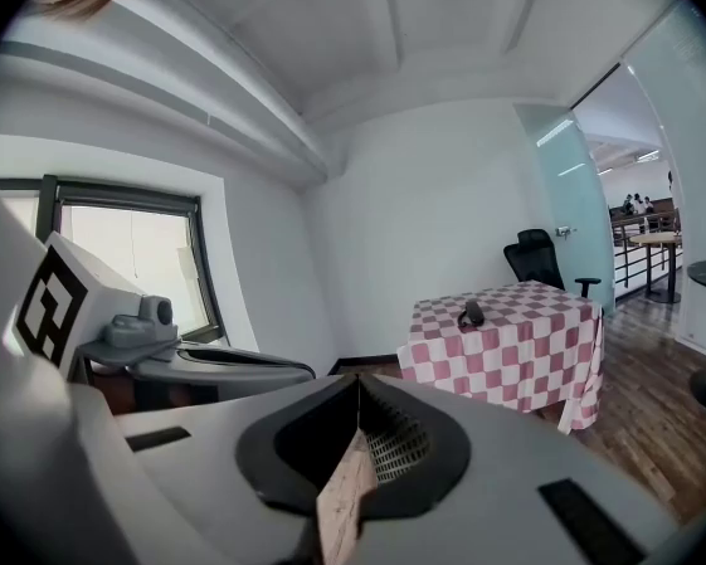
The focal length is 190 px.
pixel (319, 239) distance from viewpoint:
1.91 metres
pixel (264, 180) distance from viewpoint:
1.34 metres
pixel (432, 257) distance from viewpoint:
1.64 metres
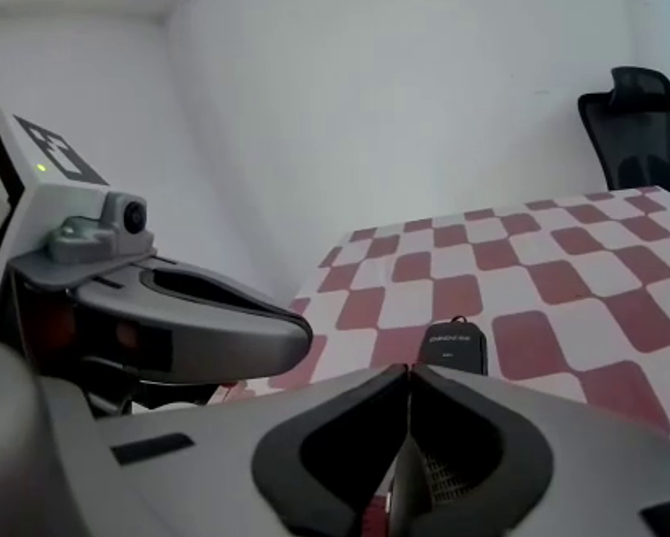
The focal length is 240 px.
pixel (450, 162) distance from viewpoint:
0.87 metres
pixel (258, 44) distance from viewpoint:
0.85 metres
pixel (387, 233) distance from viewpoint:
0.54 metres
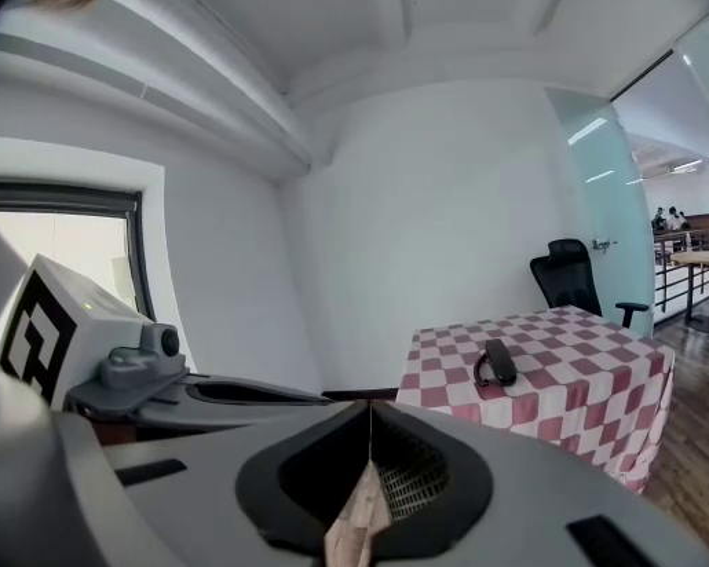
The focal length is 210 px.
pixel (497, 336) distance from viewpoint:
0.66 metres
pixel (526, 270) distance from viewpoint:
1.23 metres
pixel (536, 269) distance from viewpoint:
1.12 metres
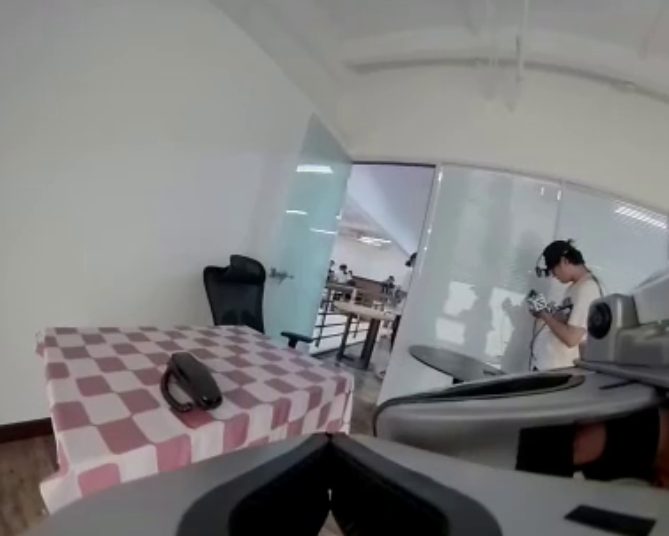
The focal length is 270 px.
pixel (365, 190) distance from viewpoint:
3.01 metres
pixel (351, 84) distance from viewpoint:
2.94 metres
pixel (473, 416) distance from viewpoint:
0.07 metres
